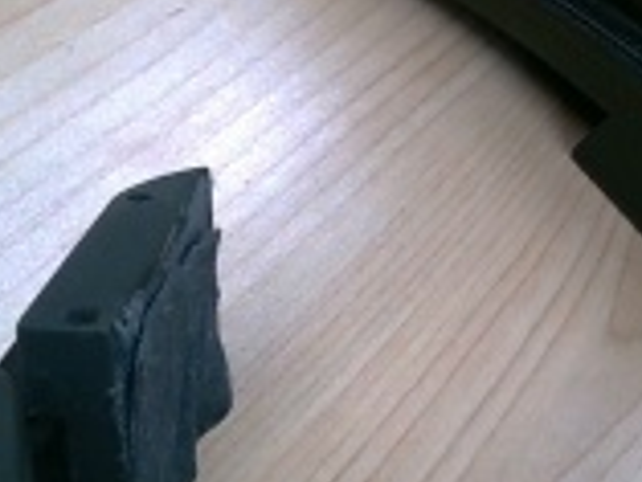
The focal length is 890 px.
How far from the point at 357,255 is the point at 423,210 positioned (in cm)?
1.5

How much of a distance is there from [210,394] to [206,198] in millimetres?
23

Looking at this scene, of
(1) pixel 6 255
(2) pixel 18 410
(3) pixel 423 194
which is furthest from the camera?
(3) pixel 423 194

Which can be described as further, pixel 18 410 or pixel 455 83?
pixel 455 83

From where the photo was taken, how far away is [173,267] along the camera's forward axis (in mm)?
88

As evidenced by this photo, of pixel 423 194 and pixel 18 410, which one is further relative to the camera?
pixel 423 194

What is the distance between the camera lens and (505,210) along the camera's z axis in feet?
0.525

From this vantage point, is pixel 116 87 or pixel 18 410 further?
pixel 116 87

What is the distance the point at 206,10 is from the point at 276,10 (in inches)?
0.50

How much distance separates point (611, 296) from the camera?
16.0 cm

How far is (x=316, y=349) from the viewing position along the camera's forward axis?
0.142 meters

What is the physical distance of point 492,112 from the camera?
0.167m

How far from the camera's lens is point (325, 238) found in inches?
5.84

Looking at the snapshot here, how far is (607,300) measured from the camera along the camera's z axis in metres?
0.159

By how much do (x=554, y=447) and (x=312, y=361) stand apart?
4.3cm

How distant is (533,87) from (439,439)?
0.072m

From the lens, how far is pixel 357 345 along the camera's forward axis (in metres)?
0.144

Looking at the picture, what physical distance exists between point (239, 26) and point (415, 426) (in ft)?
0.249

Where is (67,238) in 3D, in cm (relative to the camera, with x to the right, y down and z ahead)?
(-3.8, 0.0, 13.7)

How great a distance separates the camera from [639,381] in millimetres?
155

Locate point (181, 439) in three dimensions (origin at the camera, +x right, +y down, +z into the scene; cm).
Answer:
(-1.4, 2.0, 9.2)

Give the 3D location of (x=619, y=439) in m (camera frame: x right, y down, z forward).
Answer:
(0.051, 0.034, 0.150)

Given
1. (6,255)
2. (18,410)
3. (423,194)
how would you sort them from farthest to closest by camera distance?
(423,194), (6,255), (18,410)
